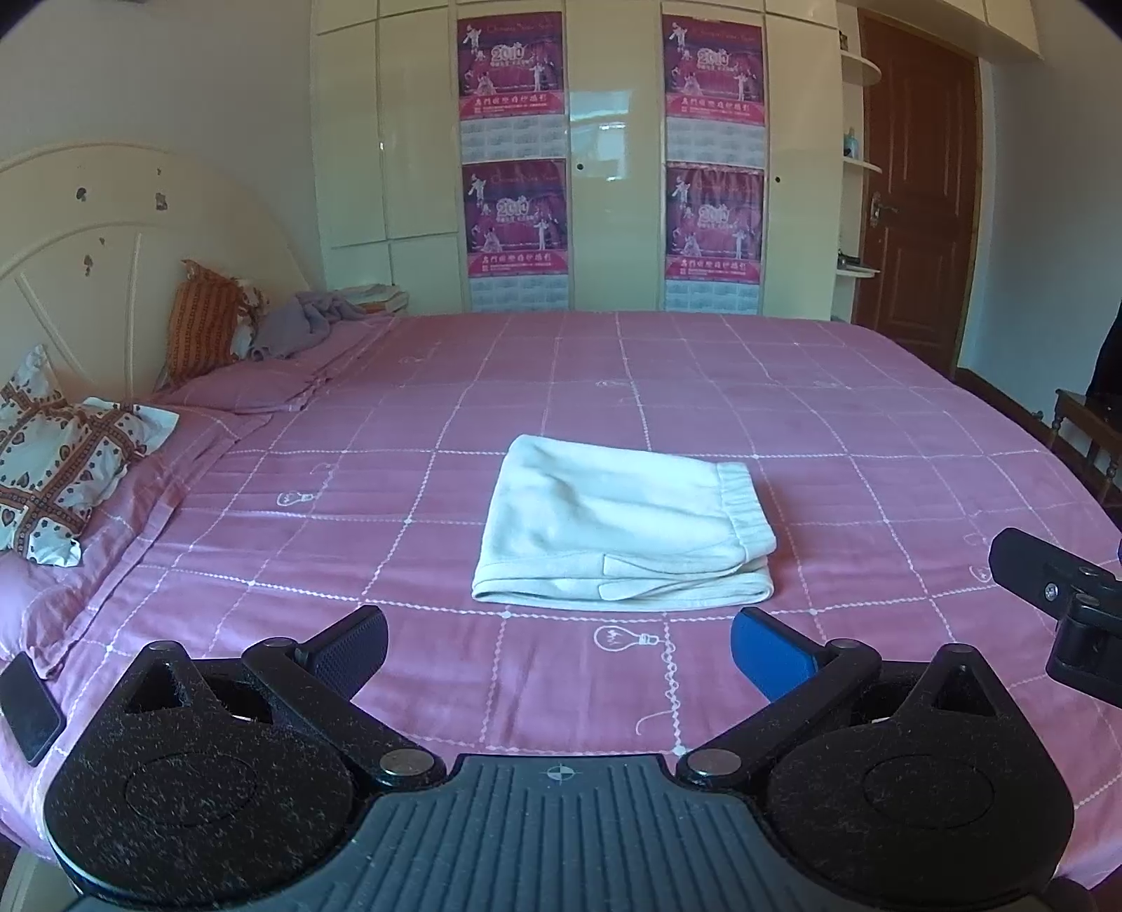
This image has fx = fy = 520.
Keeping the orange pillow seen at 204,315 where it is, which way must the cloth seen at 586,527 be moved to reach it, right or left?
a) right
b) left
b)
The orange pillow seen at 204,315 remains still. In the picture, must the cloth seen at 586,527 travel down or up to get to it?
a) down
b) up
b)
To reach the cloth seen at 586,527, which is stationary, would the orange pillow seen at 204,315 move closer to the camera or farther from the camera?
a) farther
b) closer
b)
